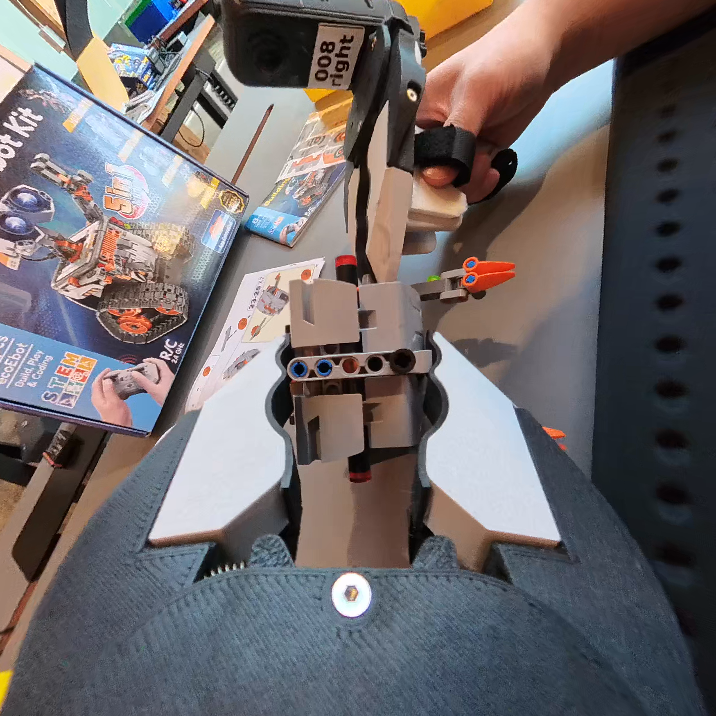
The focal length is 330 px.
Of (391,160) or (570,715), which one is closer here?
(570,715)

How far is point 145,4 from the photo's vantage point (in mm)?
1961

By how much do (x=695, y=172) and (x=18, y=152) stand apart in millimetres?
519

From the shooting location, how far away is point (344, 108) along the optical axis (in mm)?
458

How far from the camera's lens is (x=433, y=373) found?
10.5 centimetres

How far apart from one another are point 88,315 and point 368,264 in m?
0.298

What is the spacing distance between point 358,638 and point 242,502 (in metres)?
0.034

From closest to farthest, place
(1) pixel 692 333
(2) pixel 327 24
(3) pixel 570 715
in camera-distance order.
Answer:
(3) pixel 570 715
(1) pixel 692 333
(2) pixel 327 24

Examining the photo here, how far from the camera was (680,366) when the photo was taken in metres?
0.140

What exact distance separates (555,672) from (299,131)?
0.611 metres

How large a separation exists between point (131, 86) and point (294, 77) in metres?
2.374

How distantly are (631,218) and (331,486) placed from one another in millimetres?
239

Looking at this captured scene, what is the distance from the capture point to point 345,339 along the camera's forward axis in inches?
4.25

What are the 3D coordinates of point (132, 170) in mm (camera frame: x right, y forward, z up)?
(-243, 366, 202)

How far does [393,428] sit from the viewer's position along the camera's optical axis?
11.2 centimetres

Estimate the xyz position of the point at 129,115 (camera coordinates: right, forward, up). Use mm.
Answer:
(-1131, 1688, 1200)

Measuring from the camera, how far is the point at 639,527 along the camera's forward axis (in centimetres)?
12.6

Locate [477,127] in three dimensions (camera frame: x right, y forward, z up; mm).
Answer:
(67, 187, 129)

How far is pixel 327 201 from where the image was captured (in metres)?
0.384

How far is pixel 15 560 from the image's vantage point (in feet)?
1.353

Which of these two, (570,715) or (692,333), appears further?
(692,333)

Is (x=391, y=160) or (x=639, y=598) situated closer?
(x=639, y=598)

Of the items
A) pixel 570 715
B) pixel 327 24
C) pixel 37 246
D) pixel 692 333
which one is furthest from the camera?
pixel 37 246
